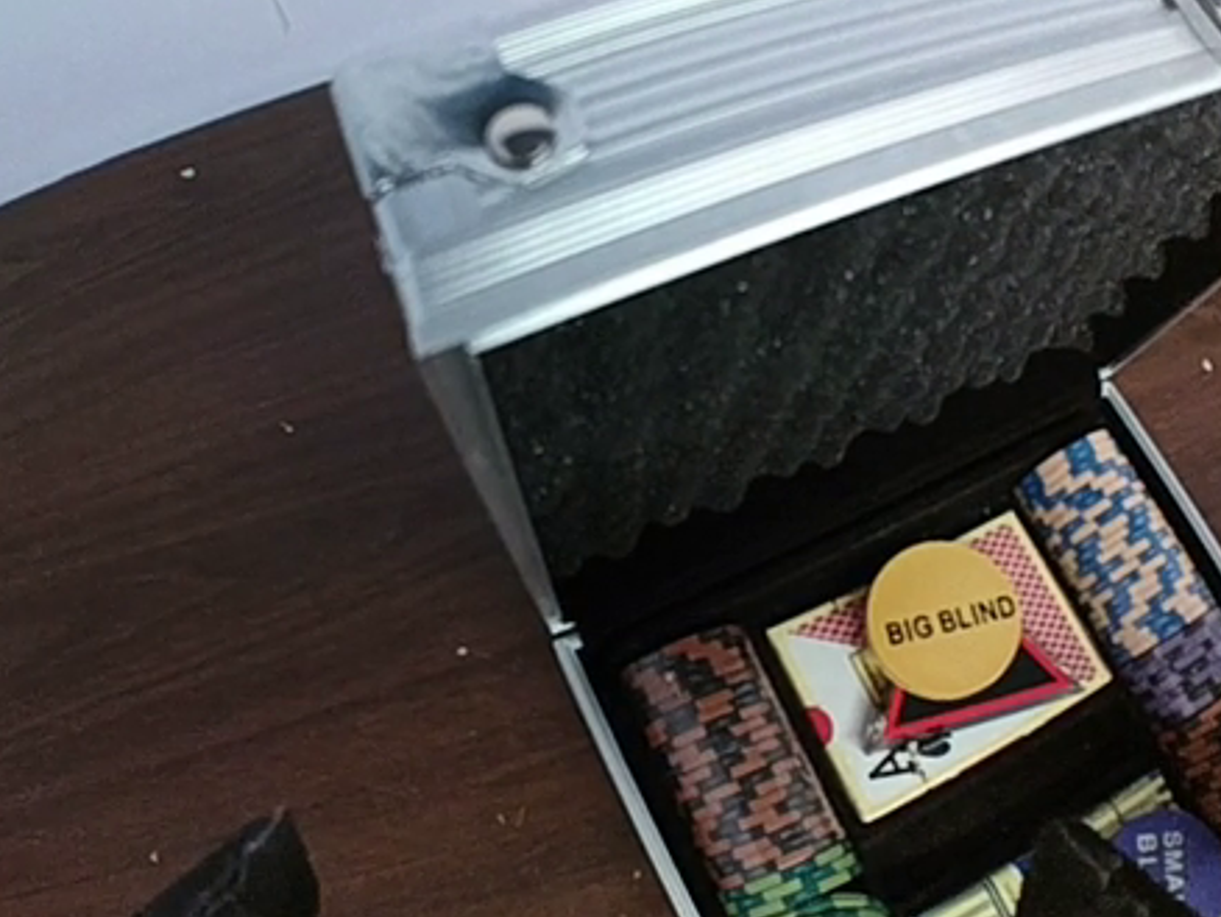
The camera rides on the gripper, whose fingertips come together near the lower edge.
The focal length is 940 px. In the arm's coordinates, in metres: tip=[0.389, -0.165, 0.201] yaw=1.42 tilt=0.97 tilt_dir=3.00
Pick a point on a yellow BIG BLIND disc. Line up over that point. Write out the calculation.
Yellow BIG BLIND disc: at (946, 620)
Spot straight below the gripper: (670, 900)
Error right in the image: about 0.079 m
Error up in the image: about 0.077 m
Image right, in the arm's axes = (cos(yaw), sin(yaw)) = (cos(1.42), sin(1.42)) = (0.150, 0.989)
Image up, in the arm's axes = (-sin(yaw), cos(yaw)) = (-0.989, 0.150)
Move = error right * image right + error up * image up = 0.079 * (0.150, 0.989) + 0.077 * (-0.989, 0.150) = (-0.064, 0.090) m
Goal = tip + move = (0.389, -0.165) + (-0.064, 0.090) = (0.325, -0.075) m
Distance to move = sqrt((-0.064)^2 + 0.090^2) = 0.110 m
Lined up already (within 0.02 m)? 0.110 >= 0.02, so no
